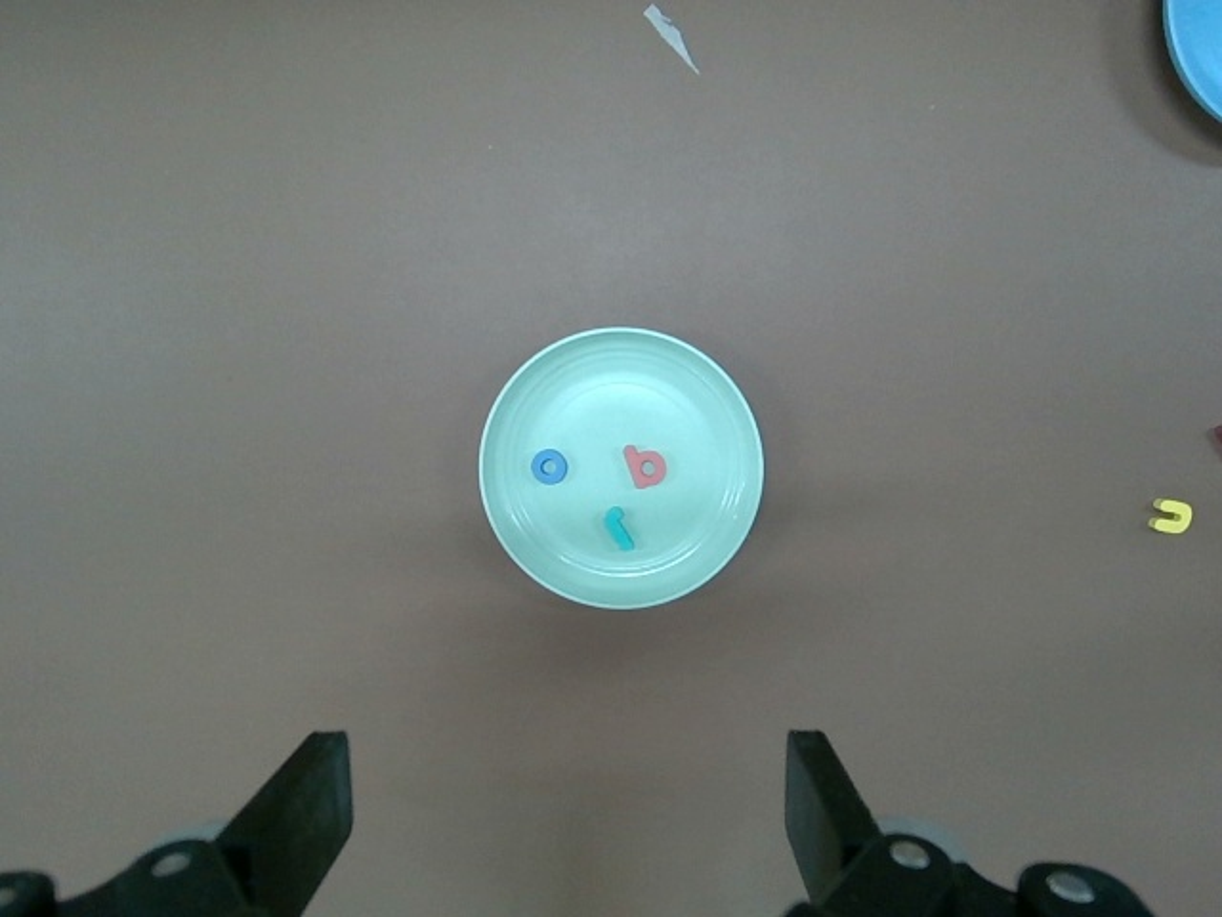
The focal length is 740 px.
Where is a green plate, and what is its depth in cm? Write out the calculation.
Pixel: (621, 453)
Edges: (480, 469), (762, 469)
Apparent span = 762 - 480 = 282 px
Physical span ~ 19.6 cm
Distance from the camera = focal length * physical span / apparent span = 740 * 19.6 / 282 = 51.4 cm
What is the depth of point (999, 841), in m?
0.574
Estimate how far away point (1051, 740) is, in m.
0.561
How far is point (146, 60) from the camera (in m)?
0.504
